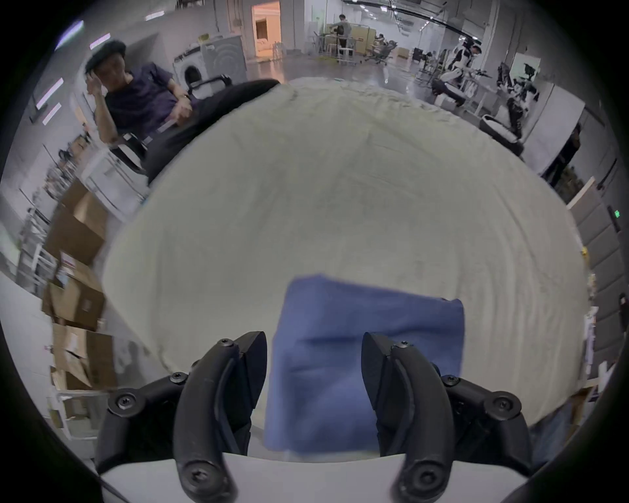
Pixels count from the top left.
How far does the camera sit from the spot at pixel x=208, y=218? 0.255 m.
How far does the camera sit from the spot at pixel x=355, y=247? 0.237 m.
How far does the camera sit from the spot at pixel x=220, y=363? 0.065 m.
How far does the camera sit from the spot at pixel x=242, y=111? 0.437 m.
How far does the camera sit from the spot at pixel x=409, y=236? 0.246 m.
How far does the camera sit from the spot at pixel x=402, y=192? 0.282 m.
